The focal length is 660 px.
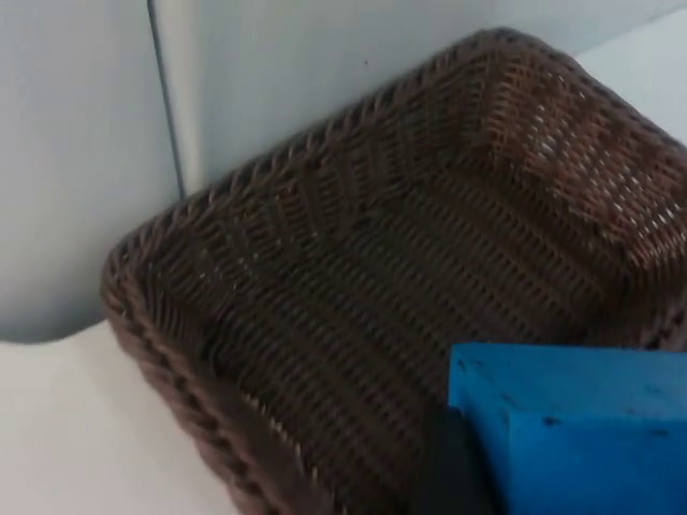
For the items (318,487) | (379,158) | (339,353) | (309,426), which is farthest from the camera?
(379,158)

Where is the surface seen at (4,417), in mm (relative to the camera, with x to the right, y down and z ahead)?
(-163, 71, 316)

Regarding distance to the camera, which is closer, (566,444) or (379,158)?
(566,444)

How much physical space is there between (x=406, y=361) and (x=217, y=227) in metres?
0.12

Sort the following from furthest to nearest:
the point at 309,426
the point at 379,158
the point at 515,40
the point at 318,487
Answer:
the point at 515,40 → the point at 379,158 → the point at 309,426 → the point at 318,487

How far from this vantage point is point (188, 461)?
1.035 ft

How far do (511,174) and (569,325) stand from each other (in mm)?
102

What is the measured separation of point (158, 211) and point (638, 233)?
0.26m

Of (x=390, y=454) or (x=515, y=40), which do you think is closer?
(x=390, y=454)

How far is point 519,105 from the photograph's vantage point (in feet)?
1.28

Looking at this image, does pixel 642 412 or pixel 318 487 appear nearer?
pixel 642 412

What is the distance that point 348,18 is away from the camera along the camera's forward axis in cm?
31.4

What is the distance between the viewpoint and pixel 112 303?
275 millimetres

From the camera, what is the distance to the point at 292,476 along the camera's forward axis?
275 mm

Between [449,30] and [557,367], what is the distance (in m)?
0.29

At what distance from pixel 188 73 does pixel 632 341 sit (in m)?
0.23

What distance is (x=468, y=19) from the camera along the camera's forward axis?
14.72 inches

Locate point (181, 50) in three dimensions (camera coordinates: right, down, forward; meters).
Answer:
(-0.068, -0.089, 0.271)

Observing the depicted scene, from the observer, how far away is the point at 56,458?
0.31 meters

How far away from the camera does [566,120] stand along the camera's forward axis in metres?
0.38

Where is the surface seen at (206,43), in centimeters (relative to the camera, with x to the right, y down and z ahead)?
(-5.9, -9.4, 27.6)

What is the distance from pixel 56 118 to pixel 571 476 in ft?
0.79

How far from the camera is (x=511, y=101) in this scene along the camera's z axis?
1.285 ft
